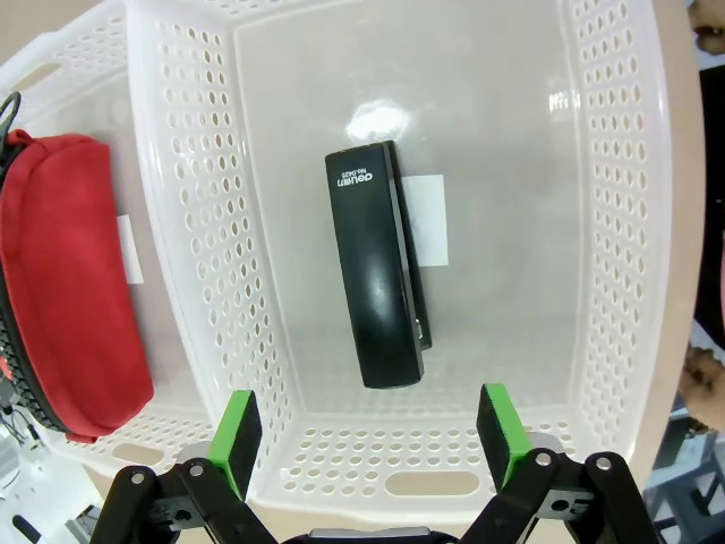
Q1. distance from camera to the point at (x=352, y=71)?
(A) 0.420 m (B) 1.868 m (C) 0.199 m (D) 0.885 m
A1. C

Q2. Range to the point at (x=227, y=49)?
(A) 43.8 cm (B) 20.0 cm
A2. B

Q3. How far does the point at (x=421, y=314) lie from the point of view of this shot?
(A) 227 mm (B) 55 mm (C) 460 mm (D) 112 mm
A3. A

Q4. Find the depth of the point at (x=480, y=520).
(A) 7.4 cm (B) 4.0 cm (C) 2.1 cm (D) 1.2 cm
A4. A

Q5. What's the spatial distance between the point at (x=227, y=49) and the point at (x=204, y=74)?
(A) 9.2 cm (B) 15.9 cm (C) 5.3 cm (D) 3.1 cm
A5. D

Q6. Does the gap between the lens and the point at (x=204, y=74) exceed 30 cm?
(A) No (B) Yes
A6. A

